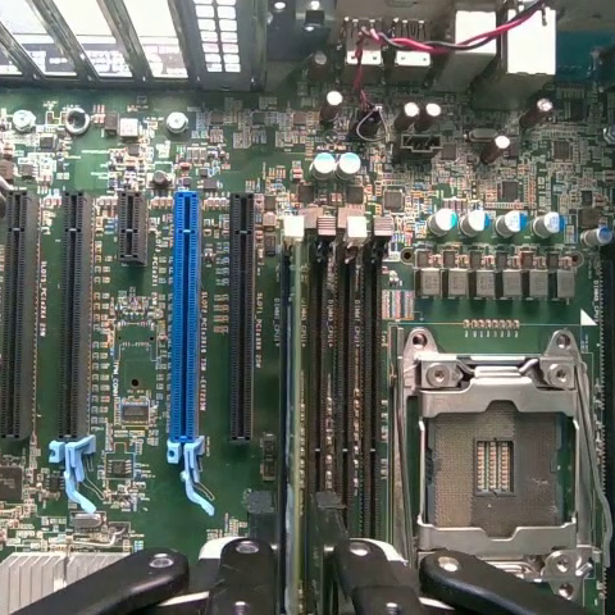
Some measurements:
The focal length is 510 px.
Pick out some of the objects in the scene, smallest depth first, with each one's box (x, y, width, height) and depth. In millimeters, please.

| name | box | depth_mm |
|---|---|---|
| black expansion slot | [0, 190, 38, 249] | 181 |
| black expansion slot | [59, 192, 33, 247] | 185 |
| cylindrical capacitor | [319, 91, 24, 32] | 185 |
| cylindrical capacitor | [519, 99, 35, 30] | 185 |
| black expansion slot | [229, 193, 27, 249] | 186 |
| cylindrical capacitor | [336, 152, 25, 29] | 186 |
| cylindrical capacitor | [310, 152, 27, 29] | 186 |
| cylindrical capacitor | [459, 210, 29, 27] | 187 |
| cylindrical capacitor | [532, 211, 29, 27] | 188 |
| cylindrical capacitor | [427, 208, 30, 28] | 188 |
| cylindrical capacitor | [479, 135, 31, 29] | 190 |

